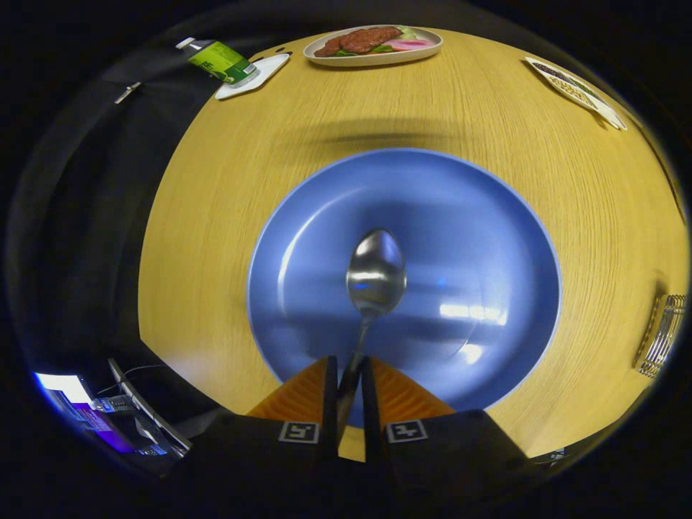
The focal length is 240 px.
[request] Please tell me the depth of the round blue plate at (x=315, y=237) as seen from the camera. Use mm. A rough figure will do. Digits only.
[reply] 175
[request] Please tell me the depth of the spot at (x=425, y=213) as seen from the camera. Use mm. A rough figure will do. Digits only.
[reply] 150
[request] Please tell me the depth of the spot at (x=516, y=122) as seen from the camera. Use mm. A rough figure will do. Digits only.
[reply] 136
